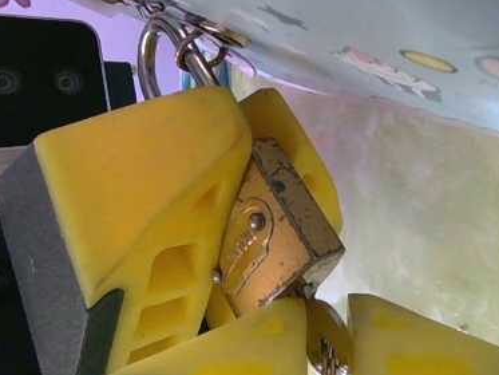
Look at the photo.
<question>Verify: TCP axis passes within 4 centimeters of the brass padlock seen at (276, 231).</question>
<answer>yes</answer>
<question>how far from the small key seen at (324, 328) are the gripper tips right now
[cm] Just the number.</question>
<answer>0.7</answer>
